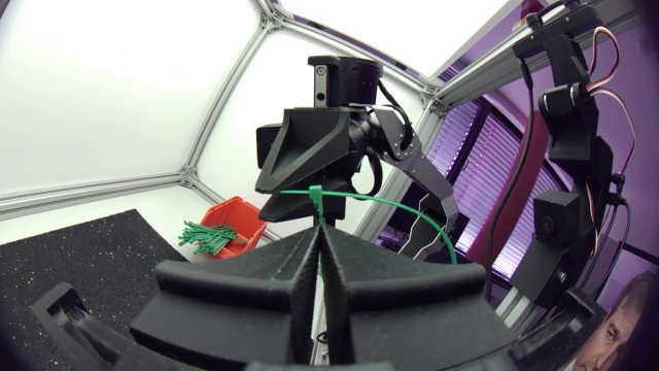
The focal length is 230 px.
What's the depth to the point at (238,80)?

Looks like 0.836 metres.

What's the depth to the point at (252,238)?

Looks like 0.575 metres.

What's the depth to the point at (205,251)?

Looks like 0.444 metres.

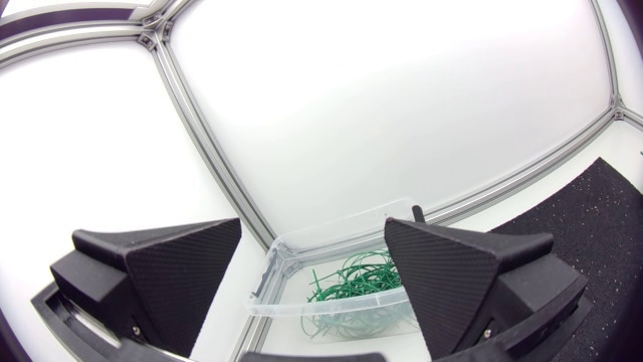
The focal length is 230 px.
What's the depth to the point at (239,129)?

Looks like 0.512 metres.

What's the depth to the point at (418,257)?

Looks like 0.062 metres.

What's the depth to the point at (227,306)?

Looks like 0.405 metres.

